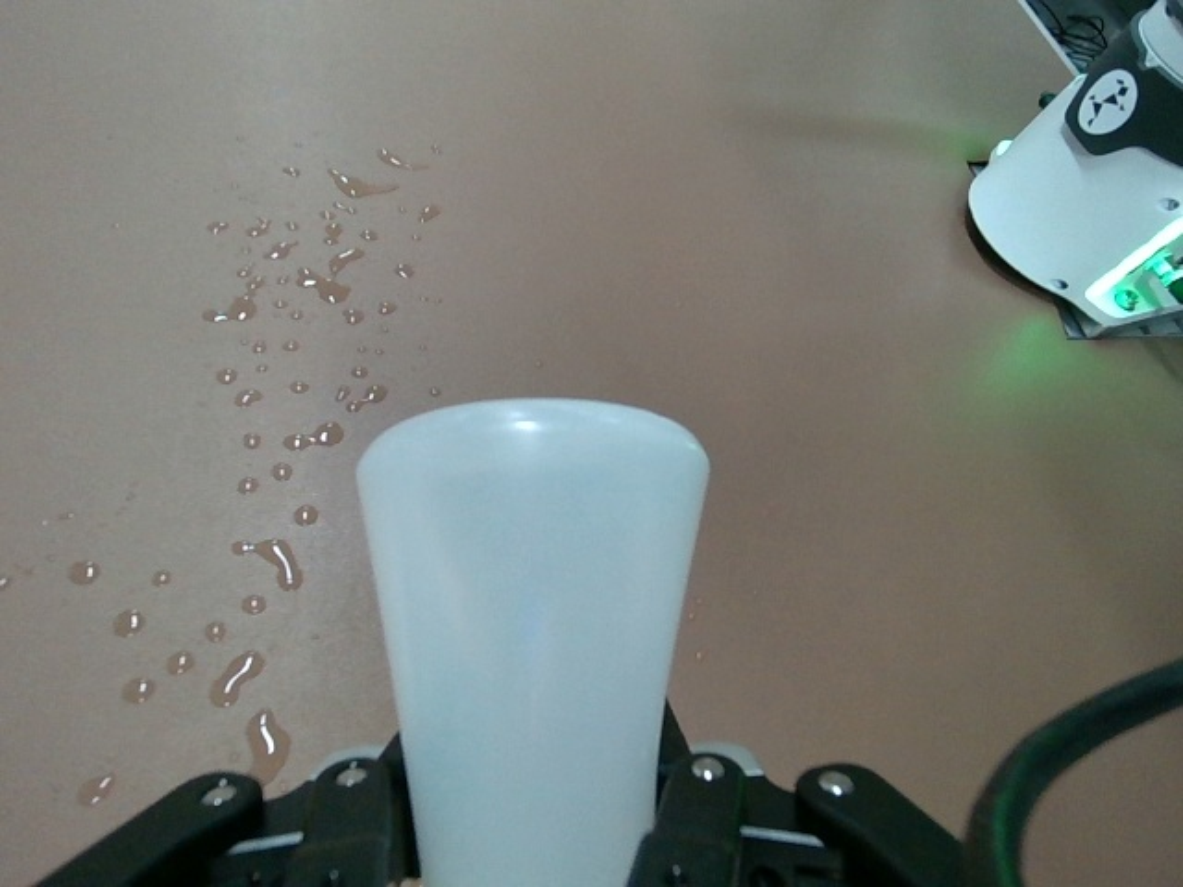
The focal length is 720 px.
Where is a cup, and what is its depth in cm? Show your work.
Location: (531, 525)
Edges: (387, 643), (673, 643)
Apparent size = 673 − 387 = 286 px
Actual size ≈ 5.0 cm
Depth = focal length × actual size / apparent size = 720 × 5.0 / 286 = 12.6 cm
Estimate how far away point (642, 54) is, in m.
0.578
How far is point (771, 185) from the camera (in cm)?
53.2
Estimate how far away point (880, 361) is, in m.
0.468
